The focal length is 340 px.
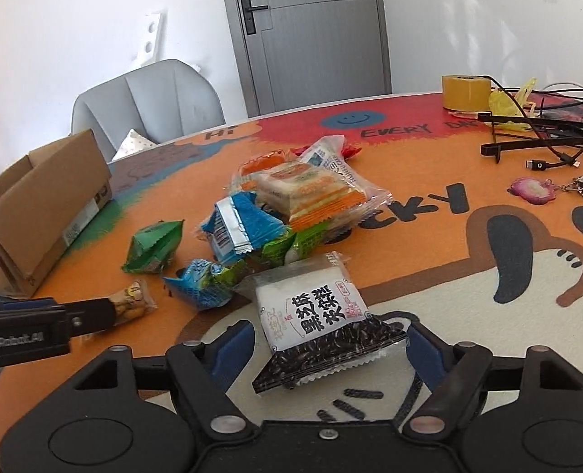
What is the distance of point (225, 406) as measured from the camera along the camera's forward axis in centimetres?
6.3

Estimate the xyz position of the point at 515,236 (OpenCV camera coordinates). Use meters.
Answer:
(0.158, -0.001, 0.204)

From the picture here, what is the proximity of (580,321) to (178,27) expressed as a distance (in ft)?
6.762

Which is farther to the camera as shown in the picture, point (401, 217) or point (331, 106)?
point (331, 106)

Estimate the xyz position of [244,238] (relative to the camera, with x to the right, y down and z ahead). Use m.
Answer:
(-0.027, 0.001, 0.192)

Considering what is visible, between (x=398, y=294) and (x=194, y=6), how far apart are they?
6.468 feet

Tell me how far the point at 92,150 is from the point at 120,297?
0.841ft

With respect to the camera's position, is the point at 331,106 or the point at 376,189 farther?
the point at 331,106

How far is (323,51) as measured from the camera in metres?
1.736

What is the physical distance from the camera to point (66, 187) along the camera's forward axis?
0.313 metres

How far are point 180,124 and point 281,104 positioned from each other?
1054 mm

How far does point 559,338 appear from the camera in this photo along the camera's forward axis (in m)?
0.132

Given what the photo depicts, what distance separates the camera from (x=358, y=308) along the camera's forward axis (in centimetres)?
14.7

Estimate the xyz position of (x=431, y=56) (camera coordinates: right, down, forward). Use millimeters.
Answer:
(583, -790, 1228)

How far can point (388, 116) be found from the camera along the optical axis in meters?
0.457

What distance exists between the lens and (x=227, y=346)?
109 mm

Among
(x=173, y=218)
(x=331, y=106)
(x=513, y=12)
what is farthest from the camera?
(x=513, y=12)

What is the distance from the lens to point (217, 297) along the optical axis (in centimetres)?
18.9

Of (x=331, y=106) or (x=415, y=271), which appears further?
(x=331, y=106)

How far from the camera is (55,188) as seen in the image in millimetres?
298

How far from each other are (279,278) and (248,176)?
6.06 inches

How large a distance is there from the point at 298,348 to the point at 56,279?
0.279 metres

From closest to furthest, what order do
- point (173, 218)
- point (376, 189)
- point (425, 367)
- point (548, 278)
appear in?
point (425, 367), point (548, 278), point (376, 189), point (173, 218)
